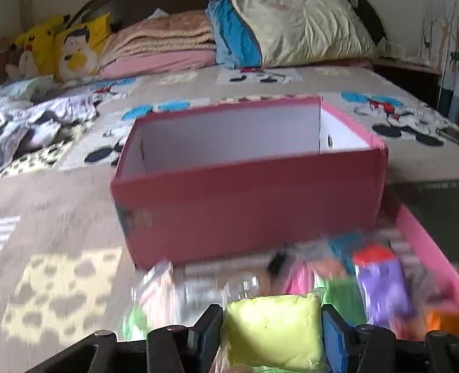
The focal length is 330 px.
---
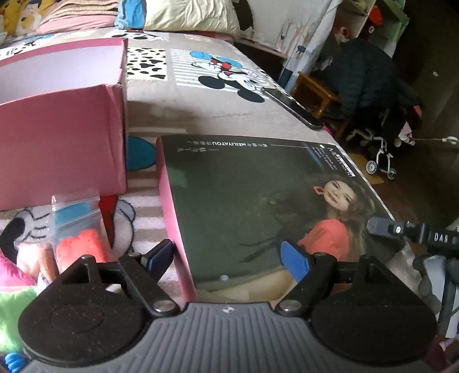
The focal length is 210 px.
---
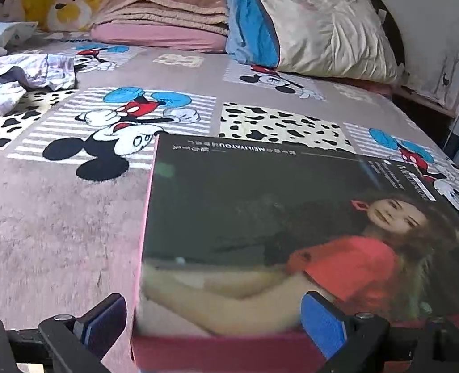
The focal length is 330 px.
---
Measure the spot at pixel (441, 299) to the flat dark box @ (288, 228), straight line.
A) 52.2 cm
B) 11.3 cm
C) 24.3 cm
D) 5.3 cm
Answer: B
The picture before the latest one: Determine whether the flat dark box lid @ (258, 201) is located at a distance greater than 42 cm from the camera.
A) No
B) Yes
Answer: A
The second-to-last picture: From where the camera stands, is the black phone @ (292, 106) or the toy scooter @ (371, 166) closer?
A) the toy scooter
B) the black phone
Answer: B
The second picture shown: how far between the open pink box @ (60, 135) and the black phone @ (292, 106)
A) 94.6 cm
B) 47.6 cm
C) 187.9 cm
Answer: B
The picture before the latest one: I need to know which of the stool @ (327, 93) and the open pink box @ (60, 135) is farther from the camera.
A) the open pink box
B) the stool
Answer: B
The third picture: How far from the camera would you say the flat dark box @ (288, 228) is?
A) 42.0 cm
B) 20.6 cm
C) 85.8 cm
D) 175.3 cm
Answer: B
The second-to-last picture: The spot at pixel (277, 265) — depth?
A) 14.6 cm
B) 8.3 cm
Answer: A
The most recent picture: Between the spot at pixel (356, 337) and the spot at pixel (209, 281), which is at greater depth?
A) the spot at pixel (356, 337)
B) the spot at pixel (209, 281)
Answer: B
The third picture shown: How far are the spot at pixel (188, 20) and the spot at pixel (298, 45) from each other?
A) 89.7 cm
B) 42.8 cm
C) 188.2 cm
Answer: B
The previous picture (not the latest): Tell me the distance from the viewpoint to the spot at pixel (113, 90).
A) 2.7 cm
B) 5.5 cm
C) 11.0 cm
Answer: C
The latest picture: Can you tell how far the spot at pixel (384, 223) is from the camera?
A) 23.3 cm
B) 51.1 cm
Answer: A
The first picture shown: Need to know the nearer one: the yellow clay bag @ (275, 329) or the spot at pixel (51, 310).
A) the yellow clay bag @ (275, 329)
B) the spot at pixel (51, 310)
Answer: A
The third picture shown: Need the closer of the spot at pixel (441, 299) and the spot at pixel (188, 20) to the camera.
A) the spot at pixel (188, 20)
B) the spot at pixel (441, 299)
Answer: B
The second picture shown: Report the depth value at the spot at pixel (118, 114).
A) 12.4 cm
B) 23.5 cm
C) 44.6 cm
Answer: A
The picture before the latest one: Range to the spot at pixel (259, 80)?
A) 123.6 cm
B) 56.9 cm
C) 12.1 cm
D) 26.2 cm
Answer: B
